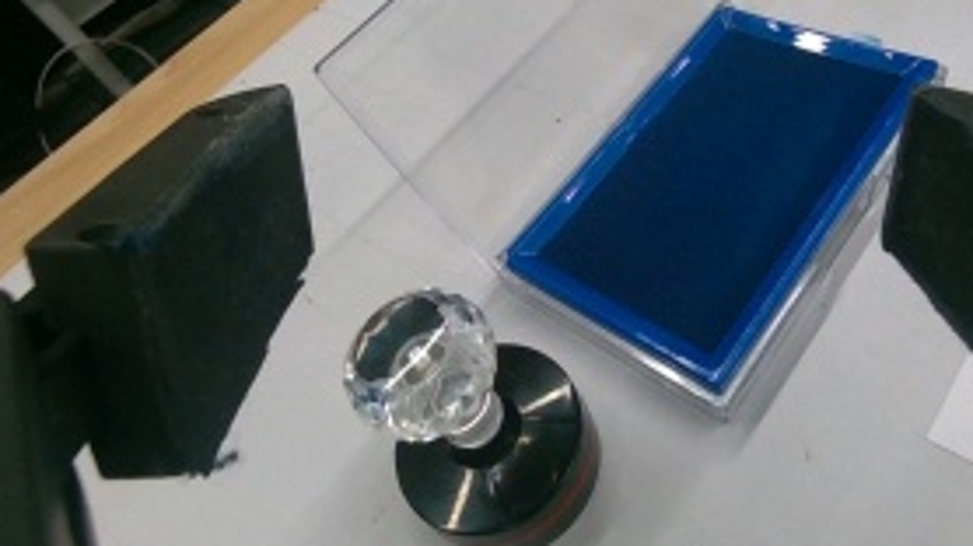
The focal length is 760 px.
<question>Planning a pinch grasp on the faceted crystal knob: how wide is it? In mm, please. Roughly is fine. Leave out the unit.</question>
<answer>33</answer>
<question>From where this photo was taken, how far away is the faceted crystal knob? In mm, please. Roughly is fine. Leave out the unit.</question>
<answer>162</answer>
